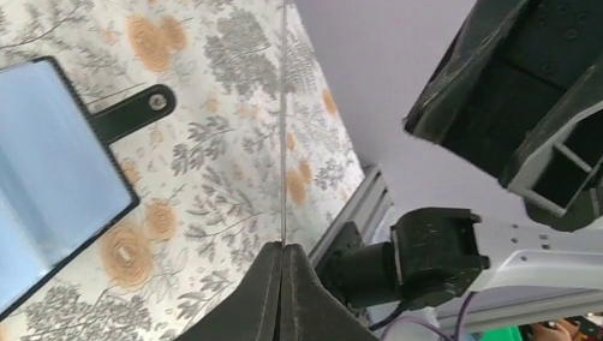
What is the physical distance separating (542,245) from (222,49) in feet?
1.17

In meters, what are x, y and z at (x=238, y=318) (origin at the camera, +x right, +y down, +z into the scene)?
(-0.011, 0.025, 0.086)

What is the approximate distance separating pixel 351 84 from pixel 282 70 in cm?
20.8

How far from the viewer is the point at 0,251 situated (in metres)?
0.23

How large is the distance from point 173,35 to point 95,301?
0.788 ft

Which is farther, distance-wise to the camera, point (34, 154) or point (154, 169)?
point (154, 169)

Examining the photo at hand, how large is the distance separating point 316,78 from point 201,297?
1.378 feet

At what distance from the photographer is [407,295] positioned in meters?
0.49

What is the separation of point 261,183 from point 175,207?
13.1 cm

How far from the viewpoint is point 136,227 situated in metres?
0.33

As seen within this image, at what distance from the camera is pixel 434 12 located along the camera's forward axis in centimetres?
73.1

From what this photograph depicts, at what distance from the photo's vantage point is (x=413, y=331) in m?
0.69

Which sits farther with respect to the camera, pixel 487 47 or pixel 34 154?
pixel 34 154

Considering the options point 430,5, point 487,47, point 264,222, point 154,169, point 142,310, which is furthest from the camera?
point 430,5

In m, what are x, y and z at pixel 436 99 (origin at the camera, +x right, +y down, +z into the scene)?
(0.051, -0.027, 0.196)

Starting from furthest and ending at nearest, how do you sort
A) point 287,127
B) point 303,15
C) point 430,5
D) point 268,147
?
point 303,15
point 430,5
point 287,127
point 268,147

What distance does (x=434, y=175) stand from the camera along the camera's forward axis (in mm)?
814

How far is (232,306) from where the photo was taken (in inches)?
3.66

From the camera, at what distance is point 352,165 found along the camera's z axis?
29.00 inches

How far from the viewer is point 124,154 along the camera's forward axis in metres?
0.34

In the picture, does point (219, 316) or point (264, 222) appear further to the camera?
point (264, 222)

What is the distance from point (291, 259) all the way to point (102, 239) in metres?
0.21

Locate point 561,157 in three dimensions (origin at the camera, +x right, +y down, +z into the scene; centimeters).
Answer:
(11.2, -0.5, 22.4)
